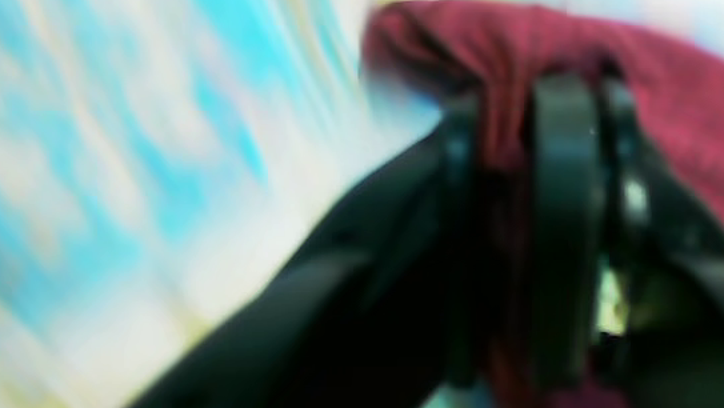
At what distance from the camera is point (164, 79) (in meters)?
0.188

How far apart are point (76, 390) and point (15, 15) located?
3.60 inches

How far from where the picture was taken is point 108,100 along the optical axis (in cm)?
19.1

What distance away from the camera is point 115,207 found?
0.616 feet

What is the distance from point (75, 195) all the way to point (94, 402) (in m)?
0.048

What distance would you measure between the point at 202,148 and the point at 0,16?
0.061m

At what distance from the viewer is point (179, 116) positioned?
18.6 centimetres

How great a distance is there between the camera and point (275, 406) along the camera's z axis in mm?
65

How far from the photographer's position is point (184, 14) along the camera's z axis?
0.619 feet

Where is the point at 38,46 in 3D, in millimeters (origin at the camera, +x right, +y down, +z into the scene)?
(-75, -39, 197)

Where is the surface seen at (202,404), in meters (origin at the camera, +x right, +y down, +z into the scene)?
(-0.012, 0.016, 0.065)

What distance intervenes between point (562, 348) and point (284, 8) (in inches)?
4.67

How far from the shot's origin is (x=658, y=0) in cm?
15.9

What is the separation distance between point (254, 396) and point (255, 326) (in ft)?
0.034

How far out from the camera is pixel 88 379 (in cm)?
18.4

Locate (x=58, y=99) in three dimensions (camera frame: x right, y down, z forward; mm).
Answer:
(-70, -25, 194)

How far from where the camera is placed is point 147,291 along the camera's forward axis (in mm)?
183
